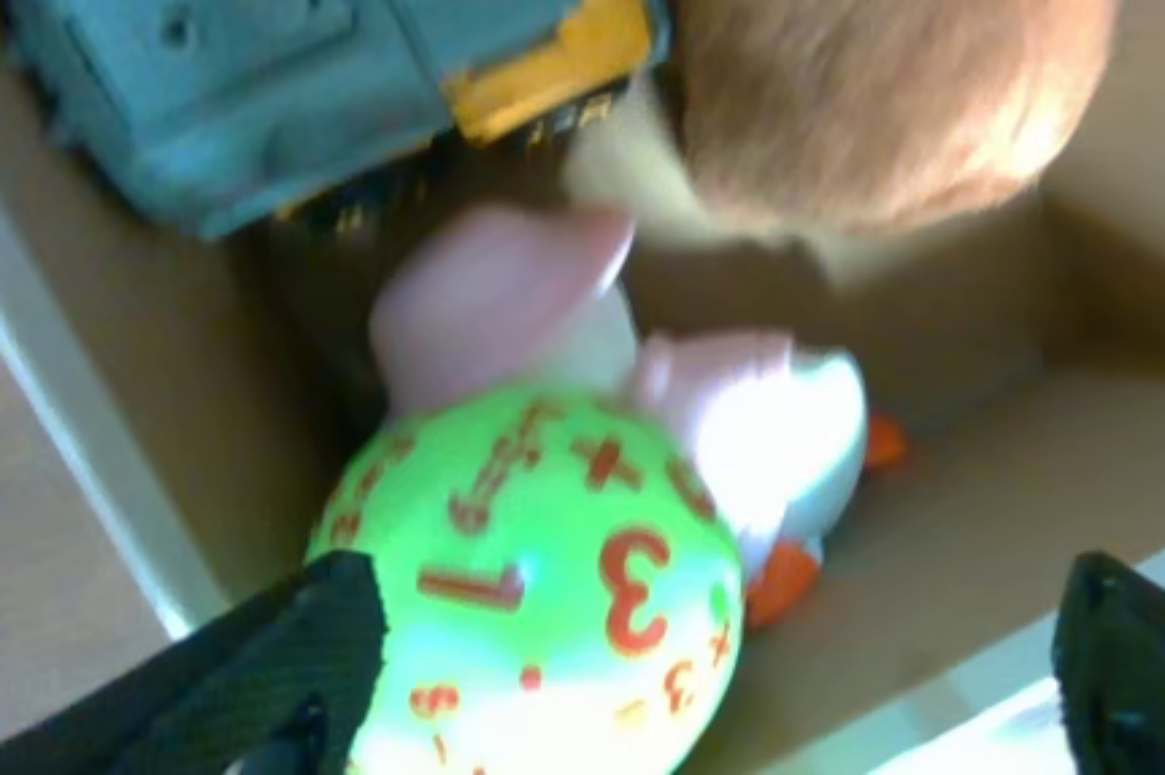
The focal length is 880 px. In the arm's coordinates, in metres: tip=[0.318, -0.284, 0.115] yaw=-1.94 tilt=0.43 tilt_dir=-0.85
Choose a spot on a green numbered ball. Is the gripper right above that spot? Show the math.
Green numbered ball: at (525, 509)
Where the gripper would land: (655, 517)
Offset right in the picture ≈ -0.017 m
Offset up in the picture ≈ 0.003 m
Picture right, in the arm's axes = (cos(yaw), sin(yaw)) = (cos(-1.94), sin(-1.94)) = (-0.361, -0.933)
Picture up, in the arm's axes = (-sin(yaw), cos(yaw)) = (0.933, -0.361)
Move = offset right * picture right + offset up * picture up = -0.017 * (-0.361, -0.933) + 0.003 * (0.933, -0.361) = (0.009, 0.015) m
Target = tip + move = (0.318, -0.284) + (0.009, 0.015) = (0.327, -0.269) m
Distance to move = sqrt(0.009^2 + 0.015^2) = 0.017 m
Lined up (within 0.02 m)? 0.017 < 0.02, so yes
